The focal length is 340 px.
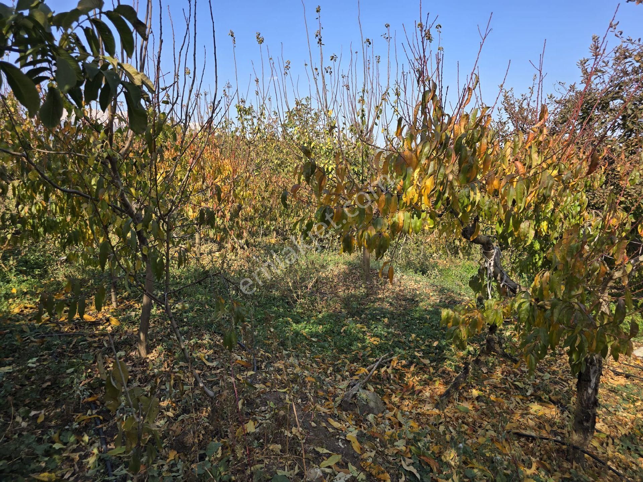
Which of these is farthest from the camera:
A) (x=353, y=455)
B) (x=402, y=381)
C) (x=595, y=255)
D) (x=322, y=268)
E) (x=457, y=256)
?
(x=457, y=256)

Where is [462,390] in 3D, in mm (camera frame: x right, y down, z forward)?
(1391, 1470, 3301)

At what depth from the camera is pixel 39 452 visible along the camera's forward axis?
1942 mm

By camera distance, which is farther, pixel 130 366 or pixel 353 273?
pixel 353 273

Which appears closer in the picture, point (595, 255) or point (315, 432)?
point (595, 255)

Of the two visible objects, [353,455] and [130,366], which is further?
[130,366]

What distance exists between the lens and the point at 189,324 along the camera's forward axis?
3852mm

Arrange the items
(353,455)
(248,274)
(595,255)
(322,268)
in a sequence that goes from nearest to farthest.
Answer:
(595,255), (353,455), (248,274), (322,268)

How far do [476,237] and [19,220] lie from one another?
3.75 metres

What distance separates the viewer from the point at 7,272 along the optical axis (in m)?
4.66

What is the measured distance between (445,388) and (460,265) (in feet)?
18.8

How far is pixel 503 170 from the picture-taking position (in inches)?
77.8

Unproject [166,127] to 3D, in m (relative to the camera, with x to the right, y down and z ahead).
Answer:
(-1.20, -0.88, 2.59)

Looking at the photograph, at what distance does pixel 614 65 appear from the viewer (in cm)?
245

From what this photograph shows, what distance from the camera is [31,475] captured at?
5.84 ft

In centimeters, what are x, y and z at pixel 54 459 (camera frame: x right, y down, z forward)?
(-153, 125, 192)

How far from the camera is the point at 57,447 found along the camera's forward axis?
6.57 ft

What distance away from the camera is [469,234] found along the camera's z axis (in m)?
2.54

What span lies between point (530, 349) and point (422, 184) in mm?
1005

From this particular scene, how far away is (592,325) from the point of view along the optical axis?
1493mm

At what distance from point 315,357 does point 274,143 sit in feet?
23.1

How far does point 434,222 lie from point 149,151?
1.68 metres

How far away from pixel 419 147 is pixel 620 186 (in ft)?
14.4
